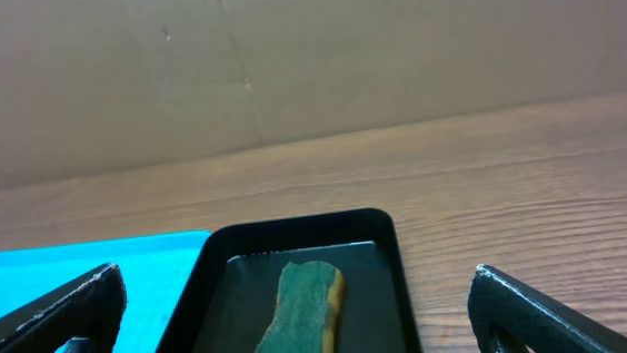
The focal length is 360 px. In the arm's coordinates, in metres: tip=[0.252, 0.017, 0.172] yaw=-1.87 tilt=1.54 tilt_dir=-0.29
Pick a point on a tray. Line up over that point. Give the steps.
Tray: at (222, 315)
Where the gripper would land: below the picture
Offset right in the picture ≈ -0.108 m
Offset up in the picture ≈ 0.154 m
Picture right, in the arm's axes = (cos(yaw), sin(yaw)) = (cos(-1.87), sin(-1.87)) = (-0.295, -0.956)
Picture up, in the arm's axes = (-sin(yaw), cos(yaw)) = (0.956, -0.295)
Move = offset right × picture right + offset up × picture up = -0.108 × (-0.295, -0.956) + 0.154 × (0.956, -0.295) = (0.179, 0.058) m
New position = tip + move = (0.252, 0.017) + (0.179, 0.058) = (0.431, 0.075) m
Distance to move = √(0.179² + 0.058²) = 0.188 m
Lined up before moving (within 0.02 m)? 0.188 ≥ 0.02, so no
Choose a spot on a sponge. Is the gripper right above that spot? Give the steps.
Sponge: at (311, 282)
Where the gripper would land: below the picture
Offset right in the picture ≈ -0.021 m
Offset up in the picture ≈ 0.150 m
Picture right, in the arm's axes = (cos(yaw), sin(yaw)) = (cos(-1.87), sin(-1.87)) = (-0.295, -0.956)
Picture up, in the arm's axes = (-sin(yaw), cos(yaw)) = (0.956, -0.295)
Move = offset right × picture right + offset up × picture up = -0.021 × (-0.295, -0.956) + 0.150 × (0.956, -0.295) = (0.150, -0.024) m
New position = tip + move = (0.252, 0.017) + (0.150, -0.024) = (0.402, -0.007) m
Distance to move = √(0.150² + (-0.024)²) = 0.152 m
Lined up (within 0.02 m)? 0.152 ≥ 0.02, so no
